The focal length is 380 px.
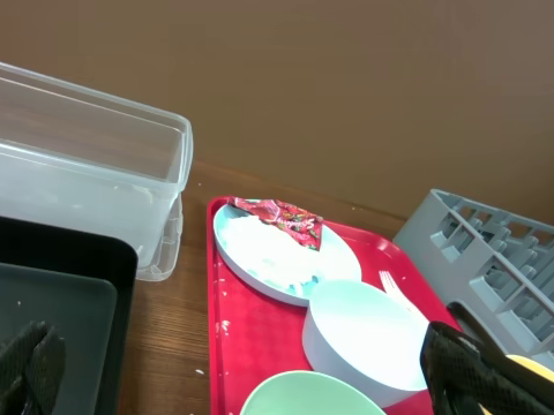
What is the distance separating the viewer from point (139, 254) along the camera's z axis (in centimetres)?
33.2

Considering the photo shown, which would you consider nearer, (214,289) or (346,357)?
(346,357)

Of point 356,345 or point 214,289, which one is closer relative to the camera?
point 356,345

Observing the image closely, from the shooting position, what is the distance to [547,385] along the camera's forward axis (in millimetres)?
67

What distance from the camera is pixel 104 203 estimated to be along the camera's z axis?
11.34 inches

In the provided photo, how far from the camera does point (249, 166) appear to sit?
636mm

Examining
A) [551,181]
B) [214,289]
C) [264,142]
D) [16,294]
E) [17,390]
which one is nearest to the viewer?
[17,390]

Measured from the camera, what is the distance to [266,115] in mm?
594

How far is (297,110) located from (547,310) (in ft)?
1.326

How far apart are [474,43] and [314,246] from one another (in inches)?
15.86

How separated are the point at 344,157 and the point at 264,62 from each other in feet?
0.692

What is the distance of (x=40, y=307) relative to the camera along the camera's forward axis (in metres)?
0.268

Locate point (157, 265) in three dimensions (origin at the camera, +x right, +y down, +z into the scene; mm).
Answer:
(-117, 57, 358)

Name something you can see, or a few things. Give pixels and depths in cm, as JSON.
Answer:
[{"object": "tub", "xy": [24, 150], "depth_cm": 25.5}]

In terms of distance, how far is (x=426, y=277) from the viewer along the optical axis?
20.84 inches

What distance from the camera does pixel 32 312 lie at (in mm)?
262

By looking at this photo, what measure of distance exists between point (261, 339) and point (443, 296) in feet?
0.902

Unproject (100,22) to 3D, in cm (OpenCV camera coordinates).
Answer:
(-23.8, -25.1, 48.5)
